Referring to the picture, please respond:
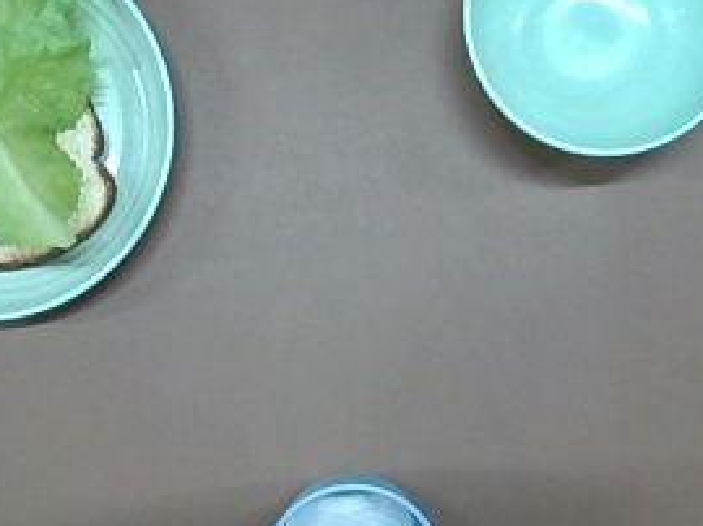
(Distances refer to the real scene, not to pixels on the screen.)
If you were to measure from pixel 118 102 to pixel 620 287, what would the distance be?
278 mm

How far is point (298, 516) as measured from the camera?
480mm

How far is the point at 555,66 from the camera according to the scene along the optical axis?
0.527 metres

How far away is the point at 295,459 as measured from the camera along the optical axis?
52.8cm

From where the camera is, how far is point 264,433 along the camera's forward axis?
0.529 meters

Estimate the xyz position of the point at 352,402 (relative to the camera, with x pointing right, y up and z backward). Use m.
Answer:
(0.000, -0.074, -0.530)

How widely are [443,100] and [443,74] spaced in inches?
0.53

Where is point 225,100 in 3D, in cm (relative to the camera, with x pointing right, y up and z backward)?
(-6.6, 8.4, -53.8)

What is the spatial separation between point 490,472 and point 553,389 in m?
0.055

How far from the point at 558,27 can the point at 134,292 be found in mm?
257

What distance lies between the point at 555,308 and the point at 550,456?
0.257 feet

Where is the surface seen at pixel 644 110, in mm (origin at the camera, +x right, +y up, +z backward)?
(145, 74, -514)

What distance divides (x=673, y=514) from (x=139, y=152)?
338 millimetres

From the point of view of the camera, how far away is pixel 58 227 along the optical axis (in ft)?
1.610

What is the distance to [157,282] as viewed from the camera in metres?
0.533

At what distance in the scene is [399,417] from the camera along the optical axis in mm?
530

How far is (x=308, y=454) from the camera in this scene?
0.528 m

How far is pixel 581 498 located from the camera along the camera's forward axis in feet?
1.732
